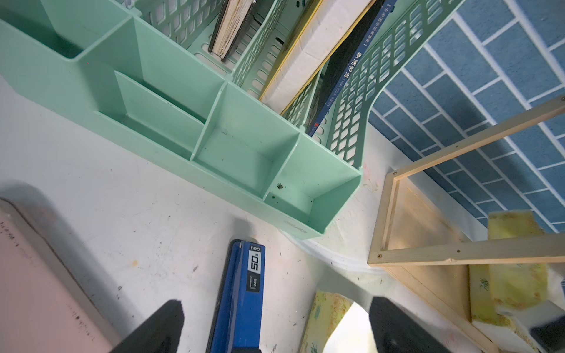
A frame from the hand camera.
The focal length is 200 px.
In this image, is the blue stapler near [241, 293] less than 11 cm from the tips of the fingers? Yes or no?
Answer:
yes
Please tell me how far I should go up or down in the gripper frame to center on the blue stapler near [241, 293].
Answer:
down 6.4 cm
